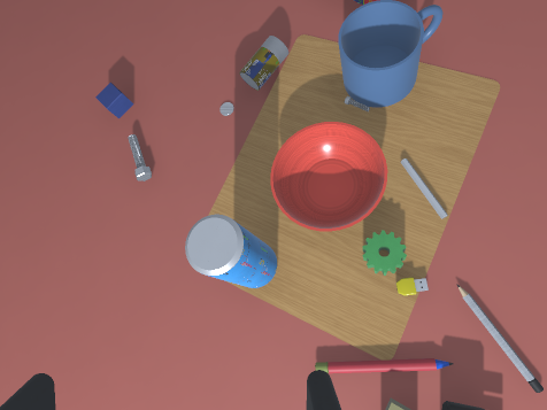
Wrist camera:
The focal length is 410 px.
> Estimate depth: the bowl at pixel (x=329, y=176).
The estimated depth of the bowl at pixel (x=329, y=176) from the camera is 471mm.
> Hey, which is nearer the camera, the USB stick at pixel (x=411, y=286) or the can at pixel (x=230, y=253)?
Of the USB stick at pixel (x=411, y=286) and the can at pixel (x=230, y=253), the one in front from the camera's view is the can.
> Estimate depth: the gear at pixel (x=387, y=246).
From where the picture was taken, the gear at pixel (x=387, y=246) is about 417mm away.
